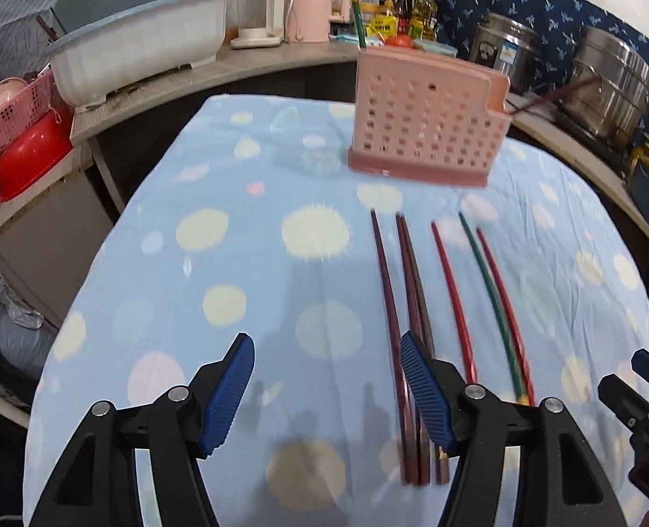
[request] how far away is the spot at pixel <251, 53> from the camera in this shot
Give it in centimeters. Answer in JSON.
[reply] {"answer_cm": 55.1}
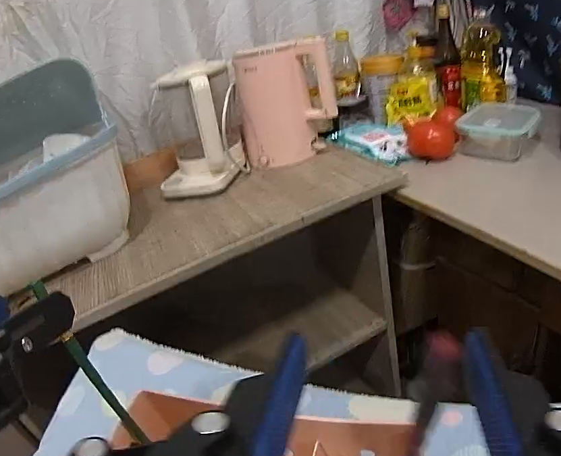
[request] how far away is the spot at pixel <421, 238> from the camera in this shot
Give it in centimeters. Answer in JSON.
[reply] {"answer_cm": 83.8}
